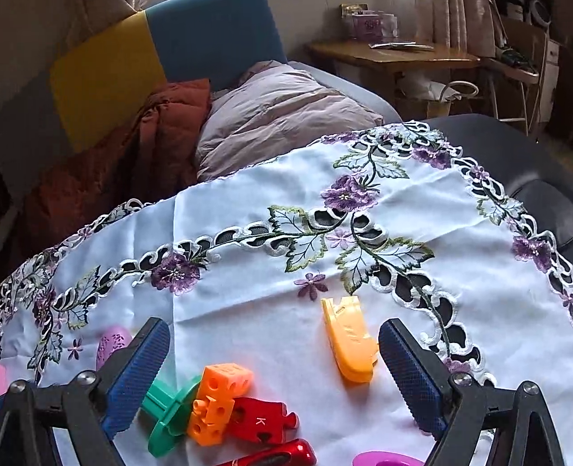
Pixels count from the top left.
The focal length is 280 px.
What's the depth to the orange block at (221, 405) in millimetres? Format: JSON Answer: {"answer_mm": 155}
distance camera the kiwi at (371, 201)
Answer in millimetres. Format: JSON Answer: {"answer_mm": null}
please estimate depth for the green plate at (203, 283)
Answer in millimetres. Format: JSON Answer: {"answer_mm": null}
